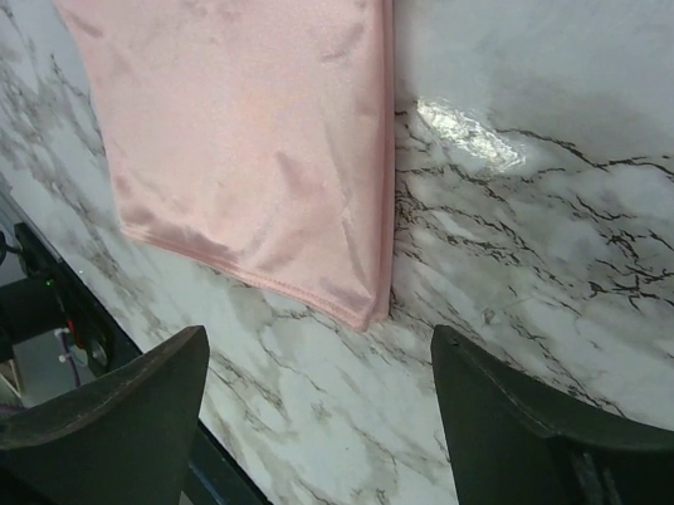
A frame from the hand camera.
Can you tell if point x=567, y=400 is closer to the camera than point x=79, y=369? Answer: Yep.
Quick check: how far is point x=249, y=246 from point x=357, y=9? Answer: It comes to 13.7 cm.
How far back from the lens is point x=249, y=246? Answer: Estimated at 27.4 cm.
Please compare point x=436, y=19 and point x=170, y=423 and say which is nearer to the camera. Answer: Point x=170, y=423 is the nearer one.
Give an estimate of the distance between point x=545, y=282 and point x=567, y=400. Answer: Best guess: 9.5 cm.
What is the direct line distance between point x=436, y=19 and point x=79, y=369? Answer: They're about 60.3 cm apart.
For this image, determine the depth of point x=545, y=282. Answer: Somewhere near 17.6 cm.
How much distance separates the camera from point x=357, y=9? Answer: Its depth is about 18.3 cm.
